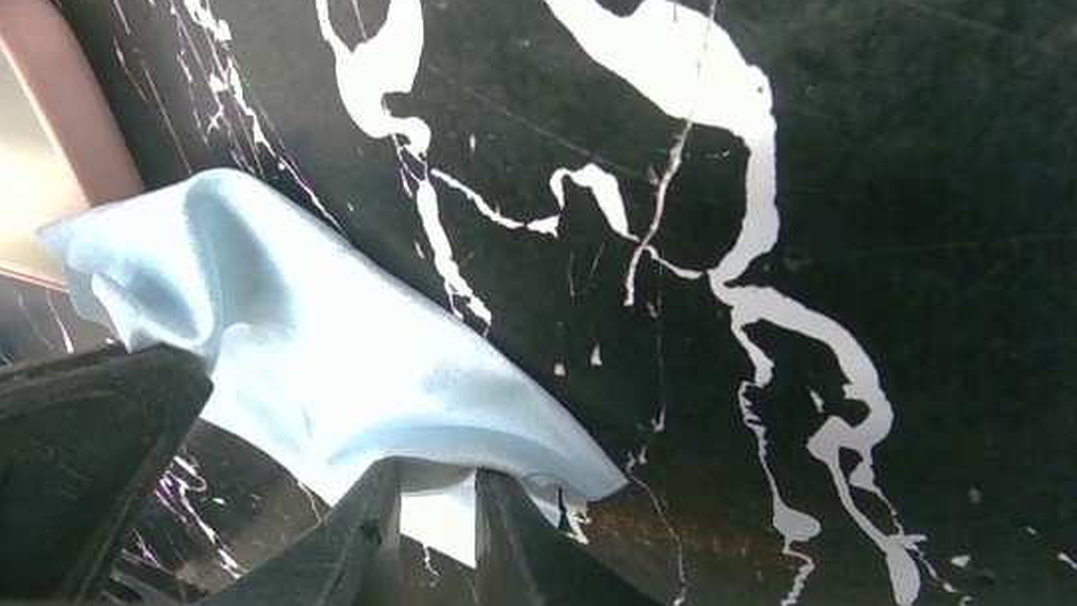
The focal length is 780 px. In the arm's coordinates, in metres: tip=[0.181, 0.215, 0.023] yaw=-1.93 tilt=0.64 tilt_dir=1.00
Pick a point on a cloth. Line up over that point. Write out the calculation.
Cloth: at (338, 370)
Where the gripper would land: (441, 475)
Offset right in the image ~ -0.027 m
Offset up in the image ~ 0.012 m
Image right, in the arm's axes = (cos(yaw), sin(yaw)) = (cos(-1.93), sin(-1.93)) = (-0.352, -0.936)
Image up, in the arm's axes = (-sin(yaw), cos(yaw)) = (0.936, -0.352)
Move = offset right * image right + offset up * image up = -0.027 * (-0.352, -0.936) + 0.012 * (0.936, -0.352) = (0.021, 0.021) m
Goal = tip + move = (0.181, 0.215) + (0.021, 0.021) = (0.202, 0.236) m
Length of the move = sqrt(0.021**2 + 0.021**2) = 0.030 m
Lined up before moving (within 0.02 m)? 0.030 >= 0.02, so no
